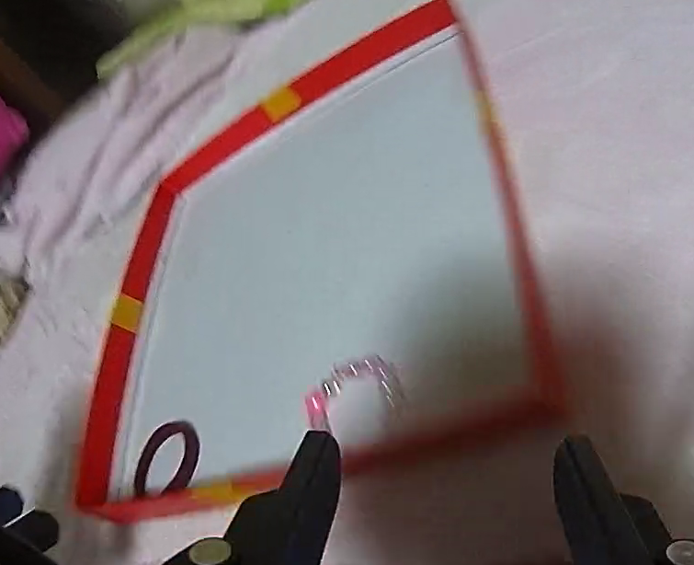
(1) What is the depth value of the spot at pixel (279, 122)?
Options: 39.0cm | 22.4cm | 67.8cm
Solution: 39.0cm
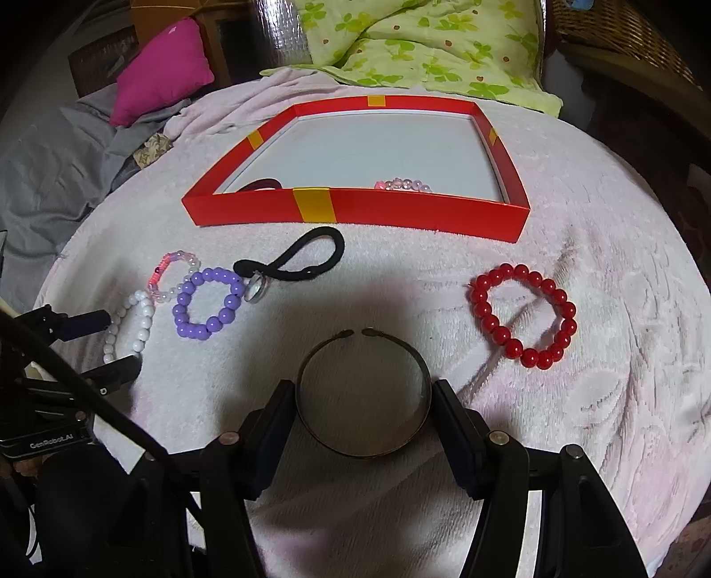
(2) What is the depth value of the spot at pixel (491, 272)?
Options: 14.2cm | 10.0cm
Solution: 14.2cm
